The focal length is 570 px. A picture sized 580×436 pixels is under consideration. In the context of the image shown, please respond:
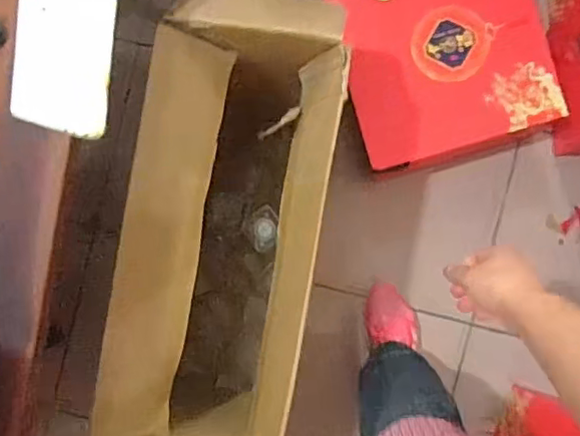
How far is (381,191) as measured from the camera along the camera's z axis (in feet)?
3.800

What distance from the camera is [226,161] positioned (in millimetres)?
1083

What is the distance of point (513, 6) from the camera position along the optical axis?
1063 millimetres

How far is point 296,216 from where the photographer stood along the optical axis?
781mm

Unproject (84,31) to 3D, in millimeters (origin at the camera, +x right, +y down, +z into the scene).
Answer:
(-200, -178, 549)

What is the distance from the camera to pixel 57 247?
549mm

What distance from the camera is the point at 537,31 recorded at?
3.509 ft

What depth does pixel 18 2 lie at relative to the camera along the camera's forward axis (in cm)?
55.6

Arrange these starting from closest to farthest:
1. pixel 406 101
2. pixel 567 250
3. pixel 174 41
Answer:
1. pixel 174 41
2. pixel 406 101
3. pixel 567 250

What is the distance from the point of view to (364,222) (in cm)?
116.7

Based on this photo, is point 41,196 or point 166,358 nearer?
point 41,196

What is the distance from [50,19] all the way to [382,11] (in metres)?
0.674

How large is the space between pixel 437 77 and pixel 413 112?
7.3 centimetres

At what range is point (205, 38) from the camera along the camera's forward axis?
738mm

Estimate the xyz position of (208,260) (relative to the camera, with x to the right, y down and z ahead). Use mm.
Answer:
(-164, 86, 1111)

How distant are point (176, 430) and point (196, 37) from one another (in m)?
0.537

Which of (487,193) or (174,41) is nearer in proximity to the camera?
(174,41)

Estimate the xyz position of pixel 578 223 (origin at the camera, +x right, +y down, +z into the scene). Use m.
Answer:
(0.567, 0.016, 1.187)

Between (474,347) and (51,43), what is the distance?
3.150ft

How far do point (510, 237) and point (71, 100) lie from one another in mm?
940

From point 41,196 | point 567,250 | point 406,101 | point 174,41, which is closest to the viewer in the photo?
point 41,196

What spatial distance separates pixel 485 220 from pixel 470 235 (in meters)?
0.041

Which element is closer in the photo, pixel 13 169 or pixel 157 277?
pixel 13 169
